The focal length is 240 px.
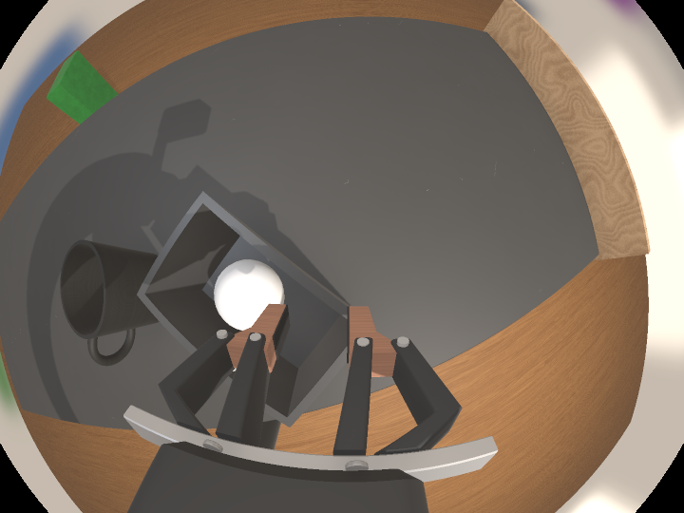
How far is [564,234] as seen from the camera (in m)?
0.254

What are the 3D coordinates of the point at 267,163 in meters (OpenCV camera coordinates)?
(-0.075, -0.093, 0.223)

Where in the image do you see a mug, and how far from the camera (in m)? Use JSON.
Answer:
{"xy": [117, 294], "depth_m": 0.120}

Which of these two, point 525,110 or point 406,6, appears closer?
point 525,110

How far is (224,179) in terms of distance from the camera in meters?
0.218

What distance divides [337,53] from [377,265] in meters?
0.285

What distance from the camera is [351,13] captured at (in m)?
1.237

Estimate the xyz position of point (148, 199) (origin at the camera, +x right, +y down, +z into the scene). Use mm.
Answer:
(-218, -64, 208)

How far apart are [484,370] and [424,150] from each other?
1.293 meters

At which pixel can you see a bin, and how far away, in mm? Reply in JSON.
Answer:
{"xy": [199, 319], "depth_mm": 151}

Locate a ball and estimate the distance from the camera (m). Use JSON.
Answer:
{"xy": [246, 292], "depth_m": 0.154}

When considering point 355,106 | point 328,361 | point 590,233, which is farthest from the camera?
point 590,233

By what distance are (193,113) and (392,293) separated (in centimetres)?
31.0

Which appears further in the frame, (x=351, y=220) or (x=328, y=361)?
(x=351, y=220)

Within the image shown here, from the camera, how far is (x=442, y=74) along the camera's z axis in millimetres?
258

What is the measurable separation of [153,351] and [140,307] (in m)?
0.085

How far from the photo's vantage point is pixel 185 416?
48 mm

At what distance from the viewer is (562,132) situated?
268 mm

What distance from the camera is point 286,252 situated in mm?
217

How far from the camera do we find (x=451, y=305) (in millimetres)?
226
